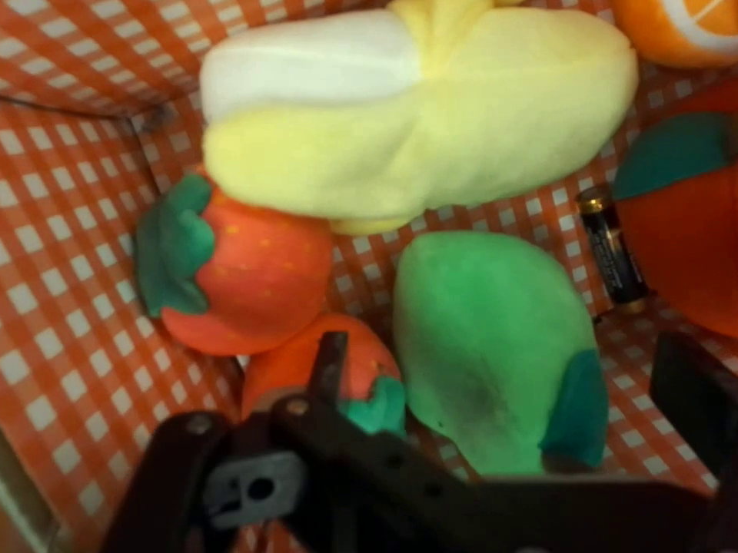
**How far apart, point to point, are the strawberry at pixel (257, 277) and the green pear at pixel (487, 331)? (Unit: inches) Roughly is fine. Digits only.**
2

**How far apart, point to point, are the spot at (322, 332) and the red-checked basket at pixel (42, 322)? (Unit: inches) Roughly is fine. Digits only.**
3

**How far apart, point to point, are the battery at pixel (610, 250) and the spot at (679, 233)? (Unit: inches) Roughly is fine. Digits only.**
2

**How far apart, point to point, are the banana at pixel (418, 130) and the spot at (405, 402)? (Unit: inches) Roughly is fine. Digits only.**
3

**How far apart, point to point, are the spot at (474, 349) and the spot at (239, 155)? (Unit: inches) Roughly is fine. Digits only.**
3

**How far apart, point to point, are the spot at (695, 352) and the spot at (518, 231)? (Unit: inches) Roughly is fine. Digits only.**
3

